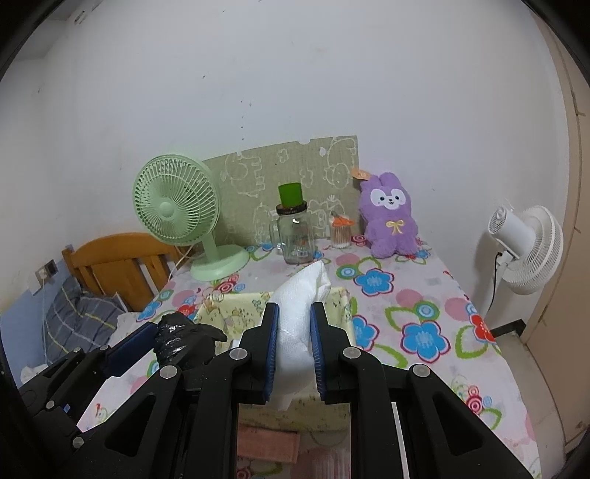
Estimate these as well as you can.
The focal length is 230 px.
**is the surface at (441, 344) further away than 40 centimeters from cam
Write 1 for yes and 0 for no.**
0

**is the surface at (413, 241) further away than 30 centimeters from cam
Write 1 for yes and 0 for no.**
1

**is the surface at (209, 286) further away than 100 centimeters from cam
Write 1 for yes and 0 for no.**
0

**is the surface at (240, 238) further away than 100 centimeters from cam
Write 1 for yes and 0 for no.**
0

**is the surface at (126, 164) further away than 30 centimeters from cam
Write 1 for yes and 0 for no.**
1

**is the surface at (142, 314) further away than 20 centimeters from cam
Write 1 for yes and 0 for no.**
1

